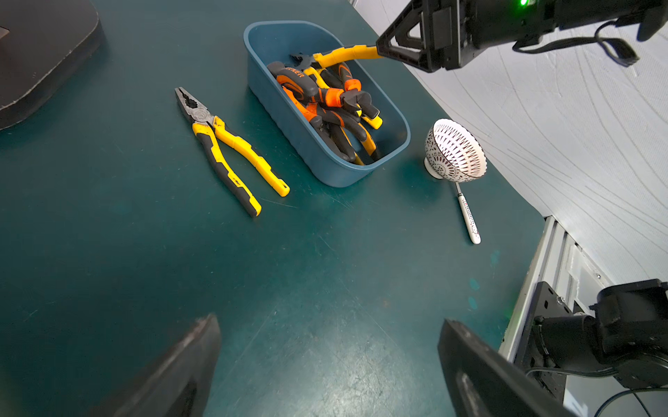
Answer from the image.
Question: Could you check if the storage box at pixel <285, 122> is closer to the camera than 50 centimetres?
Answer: yes

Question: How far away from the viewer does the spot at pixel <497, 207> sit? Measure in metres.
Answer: 0.456 metres

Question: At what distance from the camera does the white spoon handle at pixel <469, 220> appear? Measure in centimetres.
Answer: 38.8 centimetres

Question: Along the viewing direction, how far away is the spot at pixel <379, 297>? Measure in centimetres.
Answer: 27.5 centimetres

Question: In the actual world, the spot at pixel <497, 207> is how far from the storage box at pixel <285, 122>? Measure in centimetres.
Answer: 42.7 centimetres

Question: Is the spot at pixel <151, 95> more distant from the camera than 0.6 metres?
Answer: no

